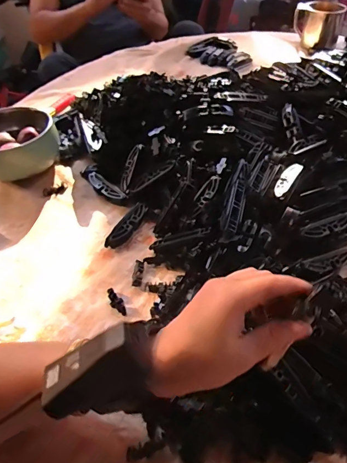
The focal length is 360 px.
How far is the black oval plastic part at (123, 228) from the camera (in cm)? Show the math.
Edges: (145, 204), (109, 247)
Physical span ≈ 7.2 cm
Span in pixels = √((145 - 109)² + (247 - 204)²) = 56 px
Depth = focal length · physical span / span in pixels = 360 · 7.2 / 56 = 46.3 cm
